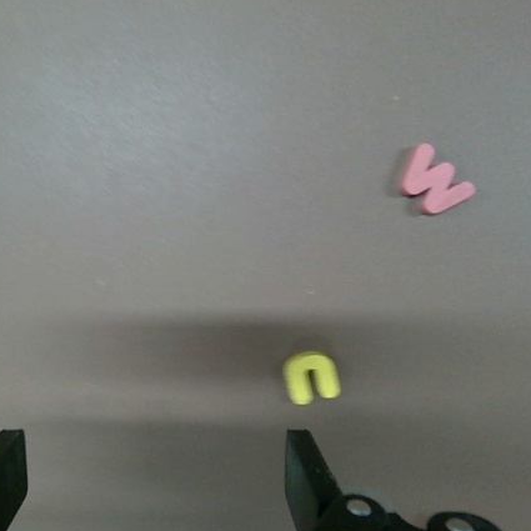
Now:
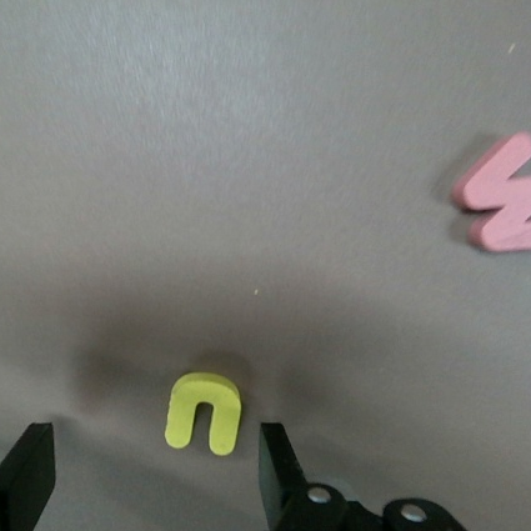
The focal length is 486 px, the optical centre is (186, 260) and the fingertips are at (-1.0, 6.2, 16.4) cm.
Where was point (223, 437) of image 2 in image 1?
[330, 387]
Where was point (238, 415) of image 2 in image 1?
[333, 370]
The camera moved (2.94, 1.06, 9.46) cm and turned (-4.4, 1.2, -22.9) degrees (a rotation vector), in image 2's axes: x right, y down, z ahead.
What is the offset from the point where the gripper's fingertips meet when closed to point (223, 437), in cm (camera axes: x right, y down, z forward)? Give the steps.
In image 1: (330, 387)
Lens distortion: small
Without the rotation = (330, 387) rotated by (4.4, -1.2, 22.9) degrees = (265, 391)
Parallax in y = 391 - 437 = -46 px
Pixels from centre = 391 - 260 = 131 px
Depth = (focal length · move down - pixels from centre · move ahead) / parallax = (486 · 1.06 - 131 · 9.46) / (-46) = (515.16 - 1239.26) / (-46) = -724.1 / (-46) = 15.7 cm
Right of the camera = (x - centre x) · depth / focal length = (223 - 186) · 15.7 / 486 = 1.2 cm
Down from the camera = (y - centre y) · depth / focal length = (437 - 260) · 15.7 / 486 = 5.7 cm
Offset = (right, down, depth) - fingertips = (1.2, 5.7, 15.7) - (-1.0, 6.2, 16.4) = (2.2, -0.5, -0.7) cm
Between the fingers? maybe
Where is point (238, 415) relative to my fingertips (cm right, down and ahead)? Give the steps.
In image 1: (333, 370)
Lens distortion: small
Without the rotation = (333, 370) rotated by (4.4, -1.2, 22.9) degrees = (274, 377)
Parallax in y = 377 - 415 = -38 px
Pixels from centre = 377 - 260 = 117 px
Depth = (focal length · move down - pixels from centre · move ahead) / parallax = (486 · 1.06 - 117 · 9.46) / (-38) = (515.16 - 1106.82) / (-38) = -591.66 / (-38) = 15.6 cm
Right of the camera = (x - centre x) · depth / focal length = (238 - 186) · 15.6 / 486 = 1.7 cm
Down from the camera = (y - centre y) · depth / focal length = (415 - 260) · 15.6 / 486 = 5.0 cm
Offset = (right, down, depth) - fingertips = (1.7, 5.0, 15.6) - (-1.0, 6.2, 16.4) = (2.7, -1.2, -0.8) cm
Between the fingers? maybe
